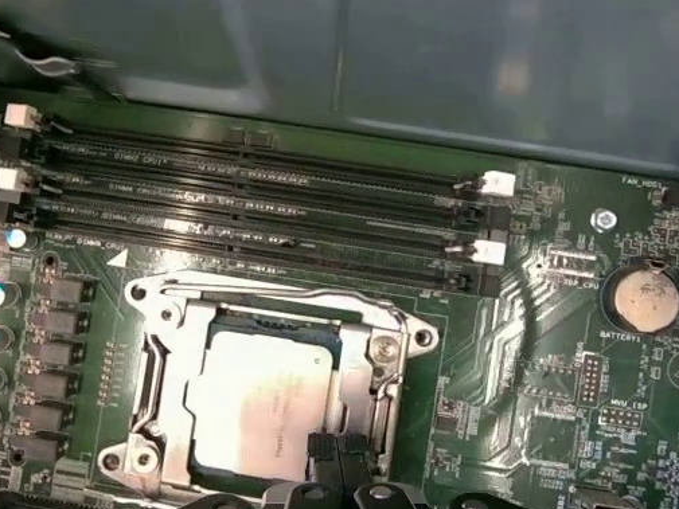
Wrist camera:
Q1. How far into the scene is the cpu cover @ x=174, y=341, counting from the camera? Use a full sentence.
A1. In this image, the depth of the cpu cover @ x=174, y=341 is roughly 6.6 in.

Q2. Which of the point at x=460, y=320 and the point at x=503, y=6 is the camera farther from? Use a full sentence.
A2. Between the point at x=460, y=320 and the point at x=503, y=6, the more distant from the lens is the point at x=460, y=320.

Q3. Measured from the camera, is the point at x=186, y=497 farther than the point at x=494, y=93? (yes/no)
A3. Yes

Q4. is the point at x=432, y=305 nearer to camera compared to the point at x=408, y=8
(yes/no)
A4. No

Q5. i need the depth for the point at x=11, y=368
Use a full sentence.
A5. Relative to the camera, the point at x=11, y=368 sits at a depth of 6.7 in.

